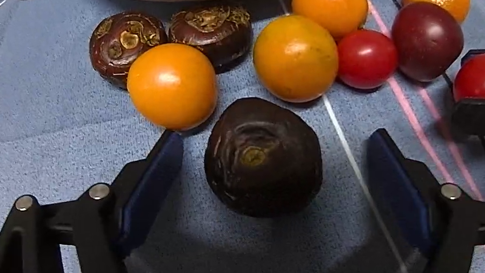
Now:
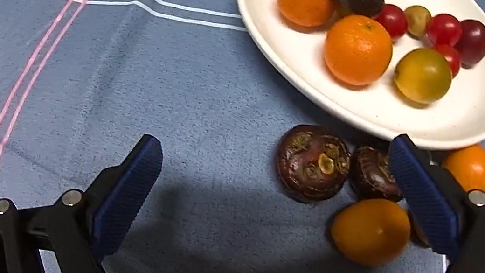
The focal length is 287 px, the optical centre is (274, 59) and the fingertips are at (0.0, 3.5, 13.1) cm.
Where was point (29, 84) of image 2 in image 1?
out of view
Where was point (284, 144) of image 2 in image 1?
[93, 38]
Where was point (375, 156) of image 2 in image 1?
[183, 15]
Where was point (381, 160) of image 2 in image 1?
[190, 16]
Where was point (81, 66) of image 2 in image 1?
out of view
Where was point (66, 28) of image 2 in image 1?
out of view
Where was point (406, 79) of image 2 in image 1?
out of view
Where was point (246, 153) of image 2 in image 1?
[82, 65]
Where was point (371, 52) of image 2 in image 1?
out of view
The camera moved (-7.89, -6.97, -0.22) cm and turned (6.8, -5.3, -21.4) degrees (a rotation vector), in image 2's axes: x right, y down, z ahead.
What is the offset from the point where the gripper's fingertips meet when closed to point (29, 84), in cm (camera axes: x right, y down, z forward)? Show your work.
Match in image 1: out of view, so can't triangulate
Estimated depth: about 14.0 cm
Right of the camera: about -16.6 cm
Down from the camera: about 1.7 cm
From the fingertips = (right, down, depth) - fingertips = (-16.6, 1.7, 14.0) - (0.0, 3.5, 13.1) = (-16.6, -1.8, 0.9) cm
Would closing now pinch that exact spot? no
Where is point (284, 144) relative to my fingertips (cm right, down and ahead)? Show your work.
Match in image 1: (93, 38)
Lens distortion: too large to triangulate
Estimated depth: about 13.8 cm
Right of the camera = (x - centre x) * depth / focal length = (284 - 274) * 13.8 / 287 = 0.5 cm
Down from the camera = (y - centre y) * depth / focal length = (144 - 59) * 13.8 / 287 = 4.1 cm
From the fingertips = (right, down, depth) - fingertips = (0.5, 4.1, 13.8) - (0.0, 3.5, 13.1) = (0.5, 0.6, 0.7) cm
Would closing now pinch that exact spot? maybe
